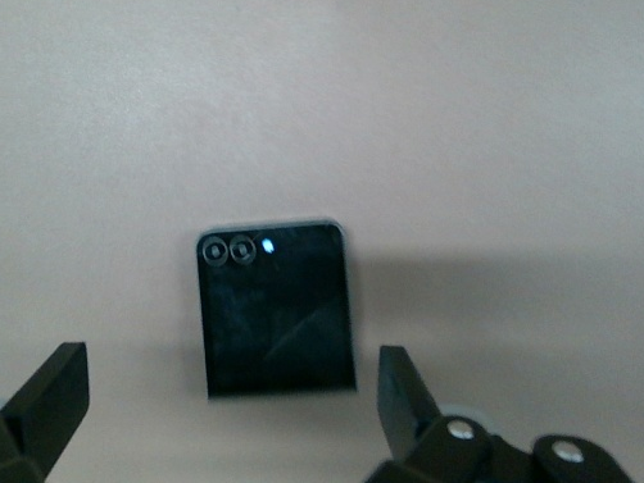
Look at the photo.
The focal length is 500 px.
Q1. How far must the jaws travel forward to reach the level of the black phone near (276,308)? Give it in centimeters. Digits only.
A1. 7.3

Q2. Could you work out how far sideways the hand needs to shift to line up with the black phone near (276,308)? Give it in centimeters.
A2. 1.5 to the right

